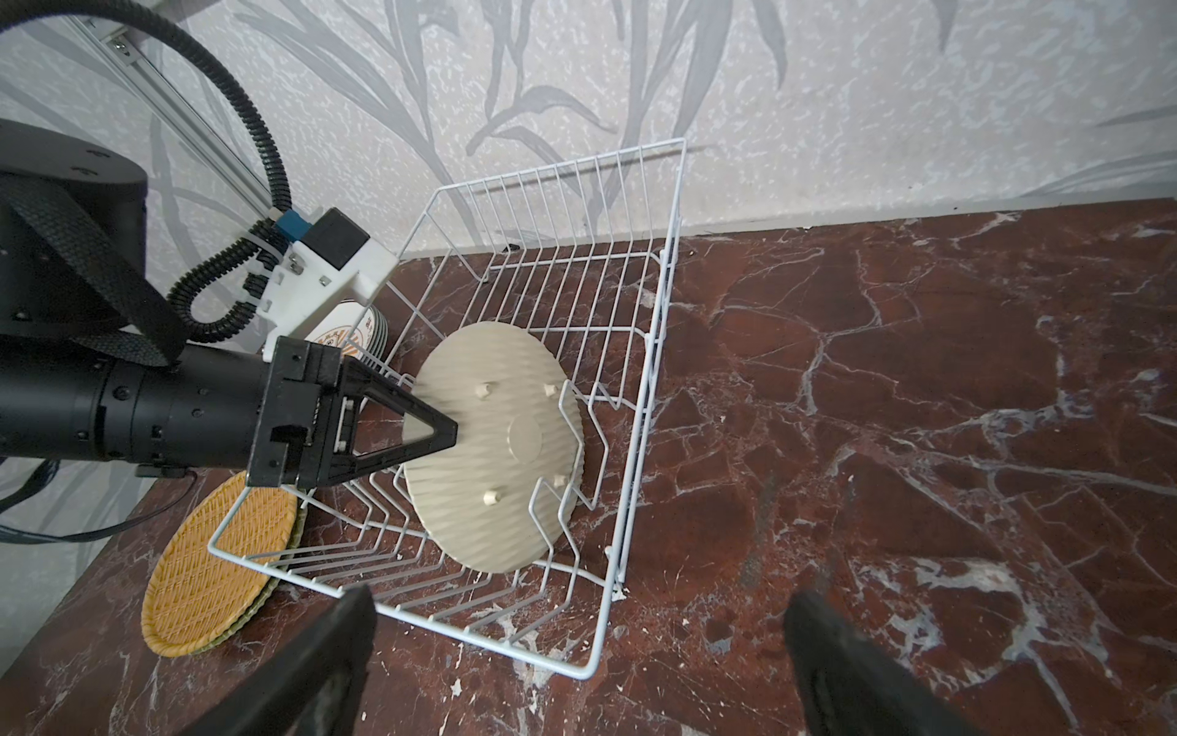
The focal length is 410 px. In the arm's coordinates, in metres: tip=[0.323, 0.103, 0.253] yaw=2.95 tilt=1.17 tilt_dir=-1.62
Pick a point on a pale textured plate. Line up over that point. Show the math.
Pale textured plate: pixel (488, 376)
Spot straight below the gripper: (695, 690)
Gap right in the image ≈ -0.108 m
Gap up in the image ≈ 0.172 m
Image right, in the arm's axes = (cos(yaw), sin(yaw)) = (cos(2.95), sin(2.95)) = (-0.982, 0.190)
Image up, in the arm's axes = (-sin(yaw), cos(yaw)) = (-0.190, -0.982)
Move = gap right × image right + gap up × image up = -0.108 × (-0.982, 0.190) + 0.172 × (-0.190, -0.982) = (0.073, -0.189) m
Goal = tip + move = (0.323, 0.103) + (0.073, -0.189) = (0.396, -0.086) m
Distance to move = √(0.073² + (-0.189)²) = 0.203 m
Lined up before moving (within 0.02 m)? 0.203 ≥ 0.02, so no
